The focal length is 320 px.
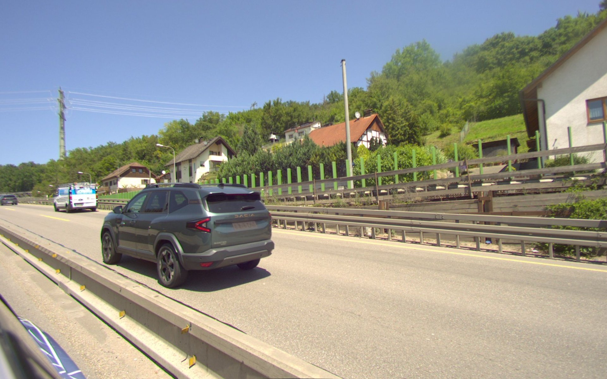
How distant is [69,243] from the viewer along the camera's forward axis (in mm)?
9930

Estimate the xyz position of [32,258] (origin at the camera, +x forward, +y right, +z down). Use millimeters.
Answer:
(6842, -5773, 1469)

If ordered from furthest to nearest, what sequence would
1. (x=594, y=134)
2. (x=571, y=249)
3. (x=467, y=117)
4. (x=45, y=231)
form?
(x=467, y=117) > (x=594, y=134) > (x=45, y=231) > (x=571, y=249)

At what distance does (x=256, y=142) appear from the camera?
36448 mm

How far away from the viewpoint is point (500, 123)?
1695 inches

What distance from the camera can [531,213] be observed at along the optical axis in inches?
318

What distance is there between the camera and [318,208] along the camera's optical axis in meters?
4.10

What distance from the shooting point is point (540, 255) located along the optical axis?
7419 mm

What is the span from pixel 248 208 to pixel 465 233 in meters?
6.67

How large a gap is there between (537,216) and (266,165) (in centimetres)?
2131

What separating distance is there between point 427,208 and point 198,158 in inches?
2368

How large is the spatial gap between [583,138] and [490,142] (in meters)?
15.0

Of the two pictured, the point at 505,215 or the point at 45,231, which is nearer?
the point at 505,215

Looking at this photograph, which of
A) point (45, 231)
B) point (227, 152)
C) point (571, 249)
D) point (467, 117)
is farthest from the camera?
point (227, 152)

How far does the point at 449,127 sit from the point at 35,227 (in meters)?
47.2

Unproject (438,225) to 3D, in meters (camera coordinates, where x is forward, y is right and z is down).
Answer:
(8.66, 3.83, 0.98)

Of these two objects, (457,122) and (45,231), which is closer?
(45,231)

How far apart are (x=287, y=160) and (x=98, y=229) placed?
13.9 metres

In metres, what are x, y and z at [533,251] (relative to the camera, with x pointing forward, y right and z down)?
(7.78, 5.80, 1.52)

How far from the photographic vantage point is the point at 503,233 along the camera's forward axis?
7.70m

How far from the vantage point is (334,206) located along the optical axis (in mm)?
4534

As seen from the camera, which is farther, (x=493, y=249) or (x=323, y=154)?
(x=323, y=154)

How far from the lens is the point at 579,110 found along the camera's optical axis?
1696 centimetres
